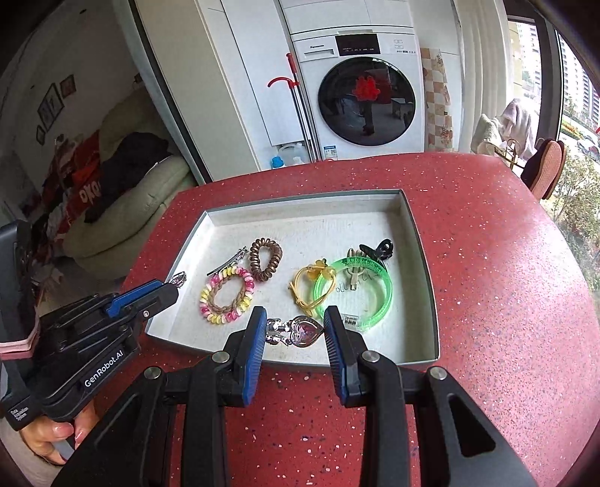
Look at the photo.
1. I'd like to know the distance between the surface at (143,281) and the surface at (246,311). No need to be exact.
Straight line: 22 centimetres.
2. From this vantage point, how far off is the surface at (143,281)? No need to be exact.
Its depth is about 33 centimetres.
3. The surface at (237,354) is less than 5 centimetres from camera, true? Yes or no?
No.
